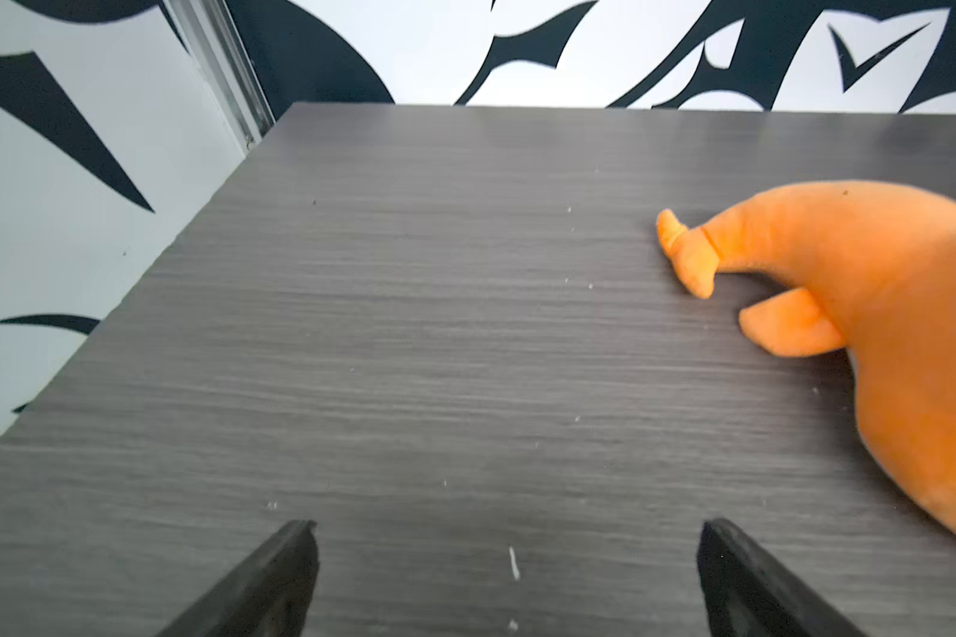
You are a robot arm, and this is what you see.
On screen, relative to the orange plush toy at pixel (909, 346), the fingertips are lower.
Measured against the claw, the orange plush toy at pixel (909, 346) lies right.
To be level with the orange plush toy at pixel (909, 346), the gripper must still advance 6.7 centimetres.
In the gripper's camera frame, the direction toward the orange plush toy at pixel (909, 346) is up.
